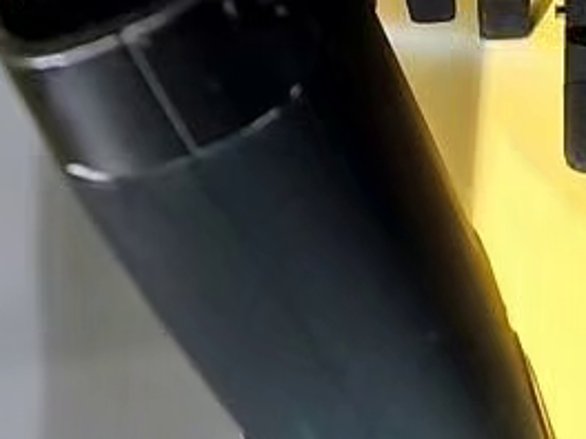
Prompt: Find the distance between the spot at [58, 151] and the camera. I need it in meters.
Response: 0.06 meters

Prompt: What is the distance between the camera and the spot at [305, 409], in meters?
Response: 0.07 meters

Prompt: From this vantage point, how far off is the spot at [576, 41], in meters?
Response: 0.11 meters

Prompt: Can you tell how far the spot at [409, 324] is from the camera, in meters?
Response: 0.06 meters

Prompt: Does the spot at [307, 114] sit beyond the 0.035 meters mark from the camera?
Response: yes

